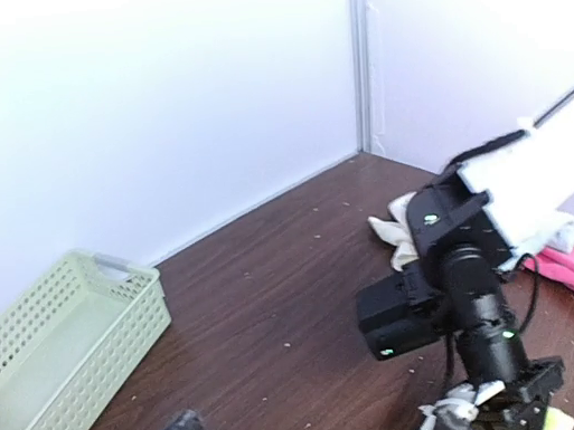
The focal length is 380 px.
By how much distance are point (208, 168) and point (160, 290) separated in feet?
0.885

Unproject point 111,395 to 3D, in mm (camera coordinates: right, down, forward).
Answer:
(-214, 212, 381)

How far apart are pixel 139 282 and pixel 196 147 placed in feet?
0.838

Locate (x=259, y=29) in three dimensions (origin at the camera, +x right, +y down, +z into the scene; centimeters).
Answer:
(-5.4, -33.9, 63.1)

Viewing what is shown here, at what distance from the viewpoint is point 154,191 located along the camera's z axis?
0.600 meters

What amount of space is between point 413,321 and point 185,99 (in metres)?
0.489

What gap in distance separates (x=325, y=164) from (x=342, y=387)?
1.884 feet

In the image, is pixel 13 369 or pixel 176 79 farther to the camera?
pixel 176 79

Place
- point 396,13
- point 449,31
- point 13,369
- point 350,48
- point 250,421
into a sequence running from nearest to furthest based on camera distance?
point 250,421
point 13,369
point 449,31
point 396,13
point 350,48

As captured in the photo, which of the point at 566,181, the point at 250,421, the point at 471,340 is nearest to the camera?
the point at 566,181

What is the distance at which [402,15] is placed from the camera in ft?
2.370

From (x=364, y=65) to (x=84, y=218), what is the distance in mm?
677

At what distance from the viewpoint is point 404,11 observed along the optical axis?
715 millimetres

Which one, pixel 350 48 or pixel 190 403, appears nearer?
pixel 190 403

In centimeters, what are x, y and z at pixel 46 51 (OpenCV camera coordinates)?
(-33.0, -22.6, 41.4)

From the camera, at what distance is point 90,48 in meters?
0.454

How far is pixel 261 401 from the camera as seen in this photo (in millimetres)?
372

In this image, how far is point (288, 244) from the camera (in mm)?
613

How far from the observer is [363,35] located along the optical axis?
791 mm

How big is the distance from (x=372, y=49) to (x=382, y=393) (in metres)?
0.748

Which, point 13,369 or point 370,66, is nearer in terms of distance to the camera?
point 13,369

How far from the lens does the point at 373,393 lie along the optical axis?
0.360 meters

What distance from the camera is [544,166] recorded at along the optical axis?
0.207m
